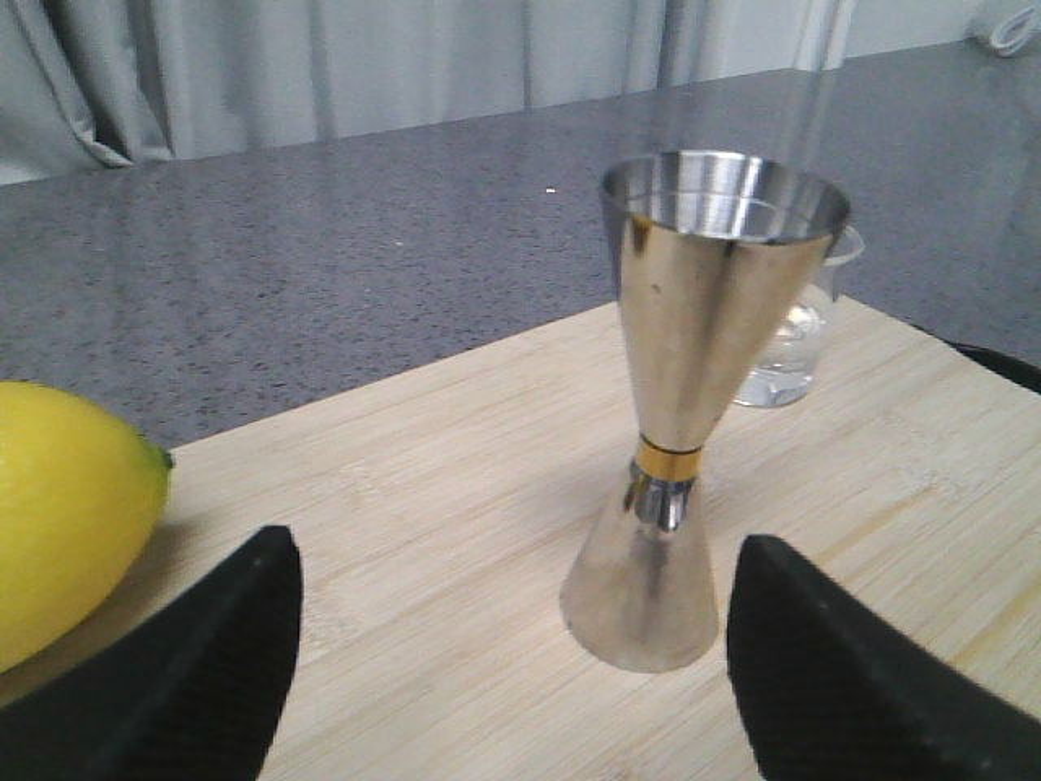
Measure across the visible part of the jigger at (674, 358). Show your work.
Real size ≈ 12.3 cm
Opposite edges: (583, 647), (739, 153)
Size in the image = sqrt((739 - 583)^2 + (647 - 153)^2) = 518 px
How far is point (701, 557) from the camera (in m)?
0.197
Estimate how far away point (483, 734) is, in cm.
17.9
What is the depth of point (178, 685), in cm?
7.5
